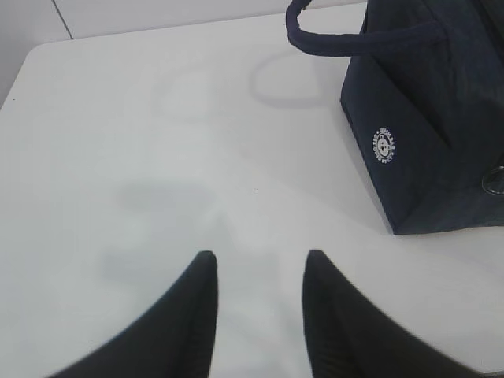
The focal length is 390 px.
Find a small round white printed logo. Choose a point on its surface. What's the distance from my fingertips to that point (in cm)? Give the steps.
Where the fingertips would meet: pixel (259, 278), depth ≈ 12.0 cm
Small round white printed logo: pixel (383, 145), depth ≈ 37.3 cm
Ahead = object depth - fingertip depth = 37.3 - 12.0 = 25.3 cm
Right of the fingertips ≈ 12.4 cm
Down from the fingertips ≈ -6.1 cm
Distance = √(ahead² + right² + down²) = √(25.3² + 12.4² + (-6.1)²) = 28.8 cm
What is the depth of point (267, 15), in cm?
66.5
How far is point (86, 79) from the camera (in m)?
0.599
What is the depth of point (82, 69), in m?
0.615
